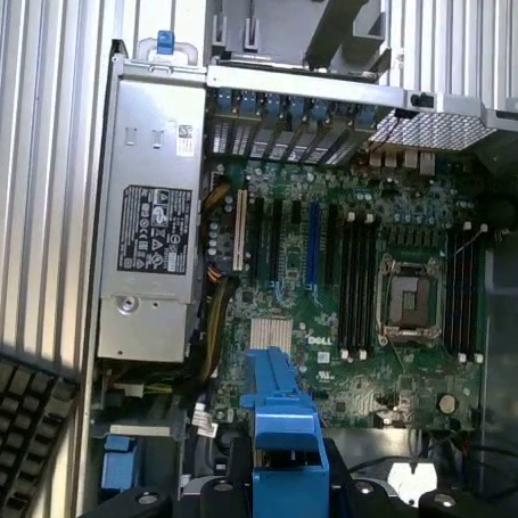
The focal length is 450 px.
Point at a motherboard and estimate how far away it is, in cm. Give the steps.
Location: (358, 262)
Opposite edges: (342, 426), (348, 170)
Apparent size = √((348 − 342)² + (426 − 170)²) = 256 px
Real size ≈ 28.2 cm
Depth = focal length × real size ÷ apparent size = 450 × 28.2 ÷ 256 = 49.6 cm
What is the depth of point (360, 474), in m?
0.471
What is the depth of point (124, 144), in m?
0.330
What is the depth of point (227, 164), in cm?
48.4
